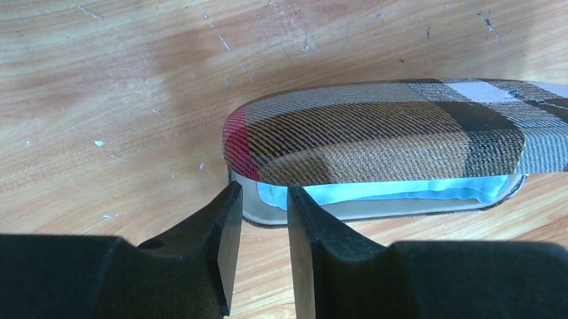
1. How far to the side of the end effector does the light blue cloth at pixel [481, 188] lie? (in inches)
4.5 inches to the right
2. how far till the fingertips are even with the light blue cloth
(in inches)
Approx. 0.4 inches
